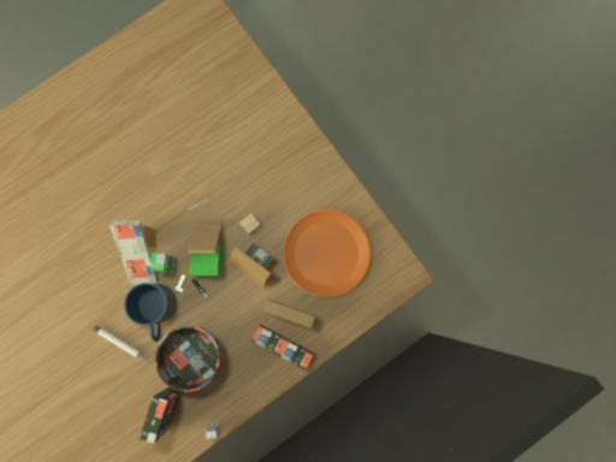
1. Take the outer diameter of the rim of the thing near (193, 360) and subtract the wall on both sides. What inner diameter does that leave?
5 inches
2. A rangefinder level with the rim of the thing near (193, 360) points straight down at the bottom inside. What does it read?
3 inches
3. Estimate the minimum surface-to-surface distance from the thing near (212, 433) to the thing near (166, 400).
3 inches
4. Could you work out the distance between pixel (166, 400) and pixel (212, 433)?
5 inches
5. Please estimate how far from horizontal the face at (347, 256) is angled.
0 degrees
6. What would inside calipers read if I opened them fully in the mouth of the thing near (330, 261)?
7 inches
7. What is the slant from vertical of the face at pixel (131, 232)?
42 degrees
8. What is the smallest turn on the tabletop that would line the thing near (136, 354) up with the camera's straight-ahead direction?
58 degrees
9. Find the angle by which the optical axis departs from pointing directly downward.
7 degrees
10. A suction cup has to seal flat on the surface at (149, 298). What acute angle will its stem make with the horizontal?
89 degrees
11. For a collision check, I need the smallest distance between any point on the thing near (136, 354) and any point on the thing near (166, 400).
3 inches
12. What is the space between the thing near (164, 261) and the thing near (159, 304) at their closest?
1 inch
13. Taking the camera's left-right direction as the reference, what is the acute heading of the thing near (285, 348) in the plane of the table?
28 degrees
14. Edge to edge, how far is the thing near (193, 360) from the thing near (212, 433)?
3 inches
